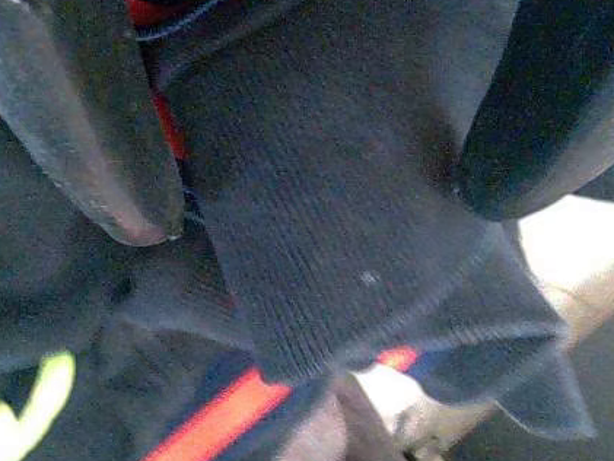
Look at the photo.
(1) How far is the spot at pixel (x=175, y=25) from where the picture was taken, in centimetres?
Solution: around 10 cm
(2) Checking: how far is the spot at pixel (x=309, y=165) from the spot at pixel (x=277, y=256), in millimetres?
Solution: around 17 mm
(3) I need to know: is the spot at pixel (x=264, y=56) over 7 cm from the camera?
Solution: yes
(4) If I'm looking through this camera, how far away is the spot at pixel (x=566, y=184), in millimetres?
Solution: around 88 mm
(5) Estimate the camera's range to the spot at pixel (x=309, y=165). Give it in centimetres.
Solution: around 10 cm
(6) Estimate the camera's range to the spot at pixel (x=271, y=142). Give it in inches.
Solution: around 4 in
